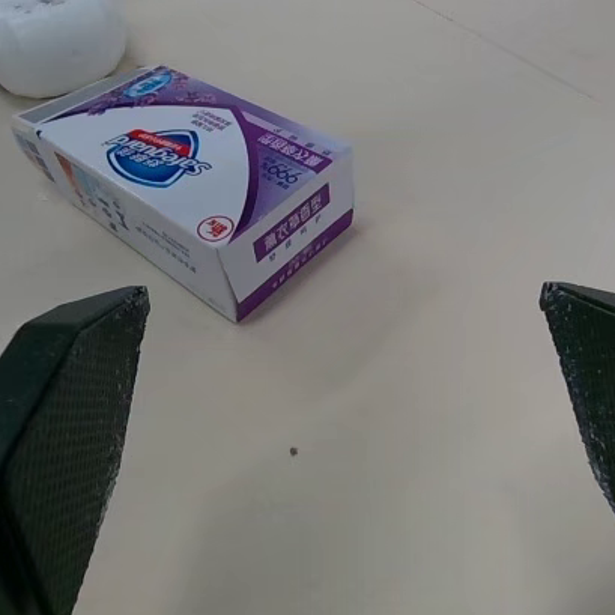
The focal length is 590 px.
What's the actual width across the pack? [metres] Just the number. 0.064
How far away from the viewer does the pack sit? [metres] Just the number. 0.180
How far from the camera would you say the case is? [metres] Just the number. 0.249
